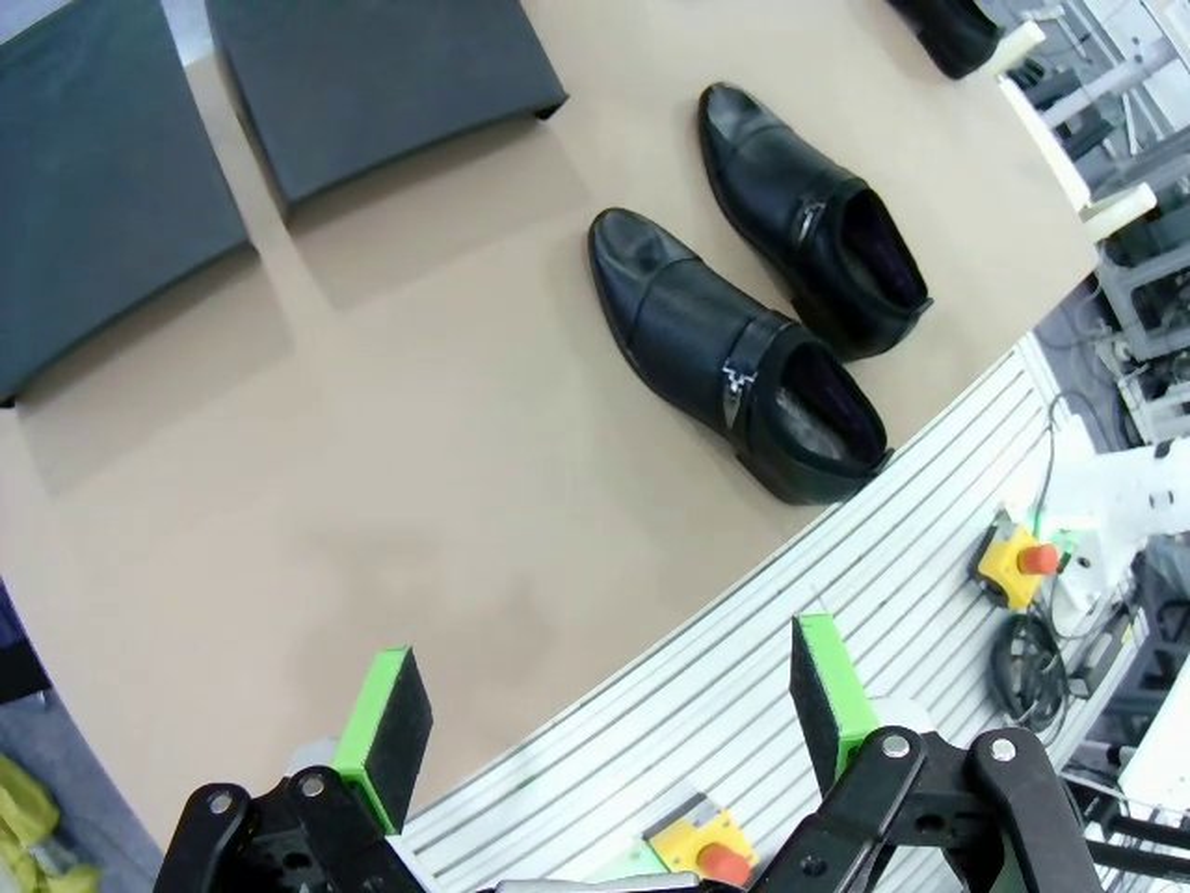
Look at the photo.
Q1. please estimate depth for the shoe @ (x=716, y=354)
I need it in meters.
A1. 0.439 m

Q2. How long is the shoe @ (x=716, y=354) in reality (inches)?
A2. 10.3 in

